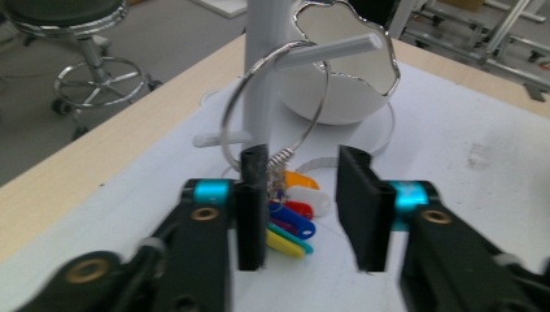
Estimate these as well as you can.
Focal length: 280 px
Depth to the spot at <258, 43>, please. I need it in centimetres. 13.4 centimetres
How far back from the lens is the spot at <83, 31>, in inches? 30.8 inches
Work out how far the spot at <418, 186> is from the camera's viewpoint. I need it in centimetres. 8.1 centimetres
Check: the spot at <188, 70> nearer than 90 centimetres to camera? yes
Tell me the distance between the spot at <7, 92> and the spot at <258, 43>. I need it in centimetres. 148.3 centimetres
